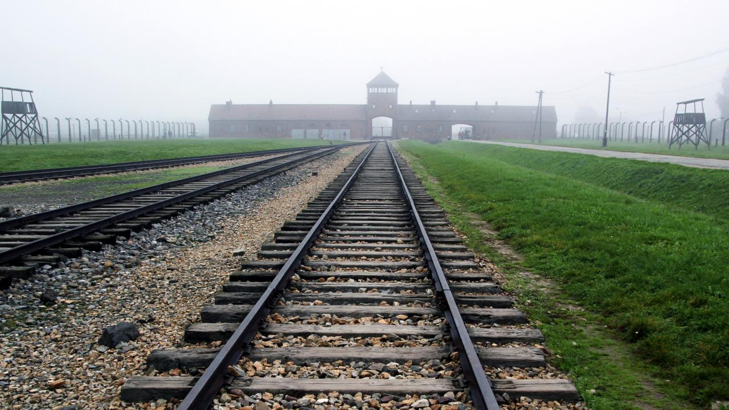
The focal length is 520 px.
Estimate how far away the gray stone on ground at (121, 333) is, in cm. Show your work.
Edge pixels: (97, 342), (138, 328)
Physical size ≈ 37.1 cm
Size in pixels = sqrt((138 - 97)^2 + (342 - 328)^2) = 43 px
Distance from the camera = focal length * physical size / size in pixels = 520 * 37.1 / 43 = 448.7 cm
